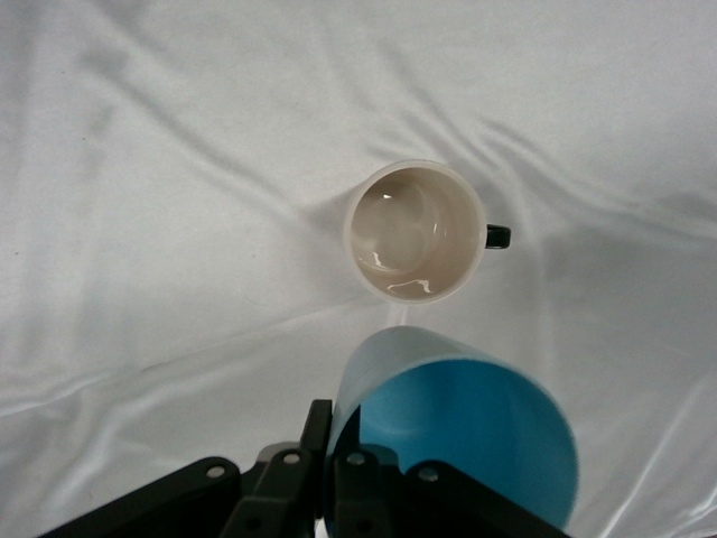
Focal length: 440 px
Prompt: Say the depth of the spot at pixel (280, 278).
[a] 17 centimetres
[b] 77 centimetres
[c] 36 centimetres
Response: c

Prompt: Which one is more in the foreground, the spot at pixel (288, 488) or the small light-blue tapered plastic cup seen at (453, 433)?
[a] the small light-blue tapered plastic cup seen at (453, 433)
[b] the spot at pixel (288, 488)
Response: b

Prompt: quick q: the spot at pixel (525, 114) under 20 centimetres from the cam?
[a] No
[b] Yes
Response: a

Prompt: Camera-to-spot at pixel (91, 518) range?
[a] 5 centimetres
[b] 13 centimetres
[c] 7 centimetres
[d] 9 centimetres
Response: d

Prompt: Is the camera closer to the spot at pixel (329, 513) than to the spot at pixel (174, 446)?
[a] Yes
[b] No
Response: a

